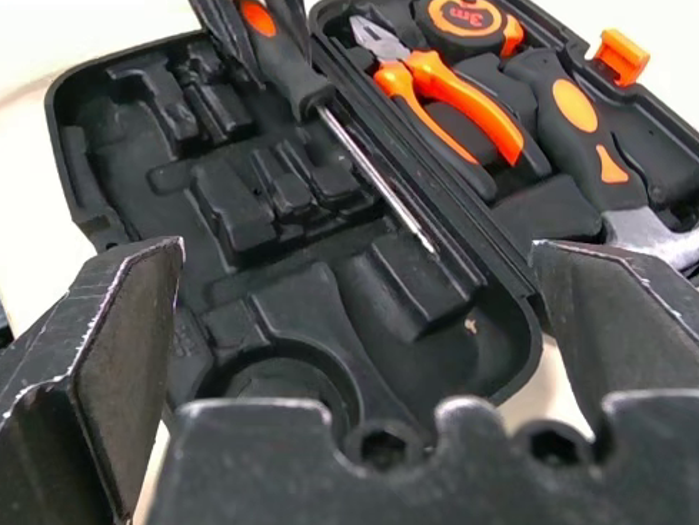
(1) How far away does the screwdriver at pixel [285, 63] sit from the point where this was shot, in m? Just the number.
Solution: 0.272
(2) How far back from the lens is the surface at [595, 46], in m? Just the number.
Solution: 0.365
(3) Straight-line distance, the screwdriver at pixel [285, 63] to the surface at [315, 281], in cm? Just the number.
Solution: 11.5
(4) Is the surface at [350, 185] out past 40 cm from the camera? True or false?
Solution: False.
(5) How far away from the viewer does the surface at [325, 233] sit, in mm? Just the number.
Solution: 254
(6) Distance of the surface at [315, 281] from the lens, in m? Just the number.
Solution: 0.226
